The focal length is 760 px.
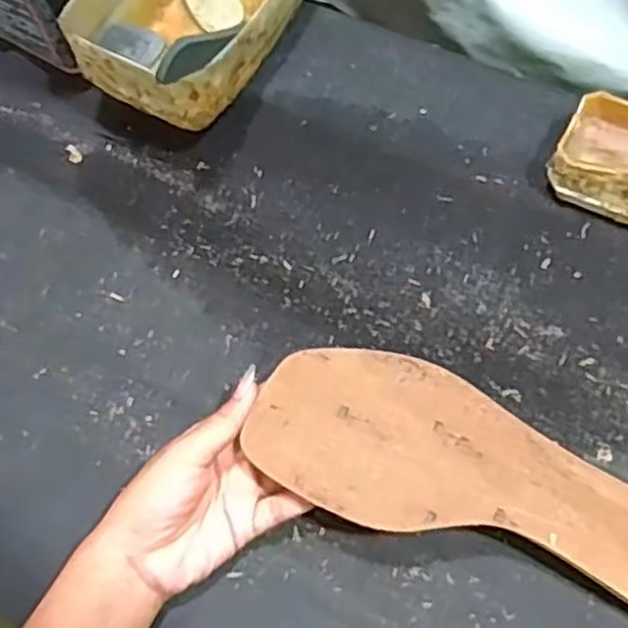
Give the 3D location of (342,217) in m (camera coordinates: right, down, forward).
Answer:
(0.020, -0.071, 0.539)

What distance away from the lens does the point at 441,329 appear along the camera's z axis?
49.6cm

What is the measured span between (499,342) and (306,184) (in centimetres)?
17.7

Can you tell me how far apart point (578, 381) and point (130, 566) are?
0.913 feet

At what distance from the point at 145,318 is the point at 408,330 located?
0.17 meters

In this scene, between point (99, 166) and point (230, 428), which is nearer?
point (230, 428)

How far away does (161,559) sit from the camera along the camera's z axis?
391 millimetres

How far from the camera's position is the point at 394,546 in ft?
1.38

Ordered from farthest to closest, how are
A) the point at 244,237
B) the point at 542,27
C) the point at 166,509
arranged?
the point at 542,27, the point at 244,237, the point at 166,509

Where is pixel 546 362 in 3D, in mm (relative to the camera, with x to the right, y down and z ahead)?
(144, 27, 484)

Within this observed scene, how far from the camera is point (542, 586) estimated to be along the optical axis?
1.333ft

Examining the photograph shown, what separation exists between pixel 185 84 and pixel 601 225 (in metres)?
0.28

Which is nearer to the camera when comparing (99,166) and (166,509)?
(166,509)

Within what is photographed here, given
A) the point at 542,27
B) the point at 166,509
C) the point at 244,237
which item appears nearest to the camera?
the point at 166,509

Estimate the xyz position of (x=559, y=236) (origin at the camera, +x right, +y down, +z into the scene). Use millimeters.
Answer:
(160, -53, 498)

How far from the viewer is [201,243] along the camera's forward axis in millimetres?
521

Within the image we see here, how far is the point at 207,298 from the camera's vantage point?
0.49 m

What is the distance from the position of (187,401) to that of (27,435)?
0.10 meters

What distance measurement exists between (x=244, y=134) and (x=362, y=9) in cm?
40.4

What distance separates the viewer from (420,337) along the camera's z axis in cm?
48.7

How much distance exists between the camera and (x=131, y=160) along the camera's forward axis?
1.897 feet

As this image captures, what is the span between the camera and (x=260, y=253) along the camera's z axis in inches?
20.77

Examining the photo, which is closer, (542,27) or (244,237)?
(244,237)
